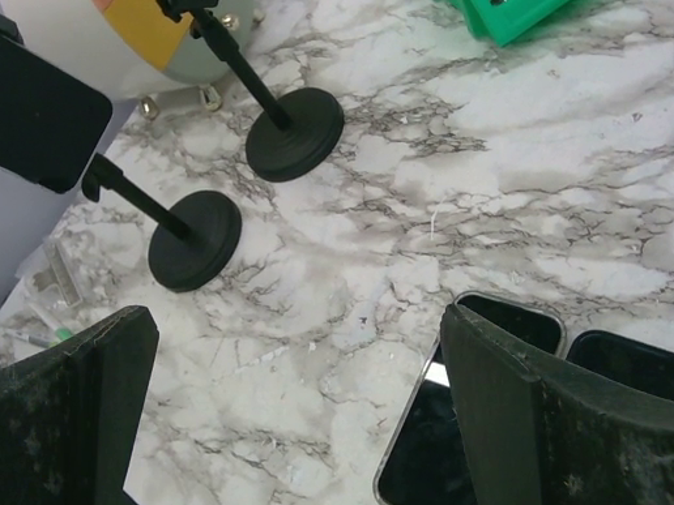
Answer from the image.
**Question:** Hand placement for shoving the phone seen at <422, 479> toward the gripper: right or left side of it, from the camera's view?
**Answer:** right

**Question:** Would cropping away the left half of the photo leave the part of the stand seen at <196, 238> in it?
**Answer:** no

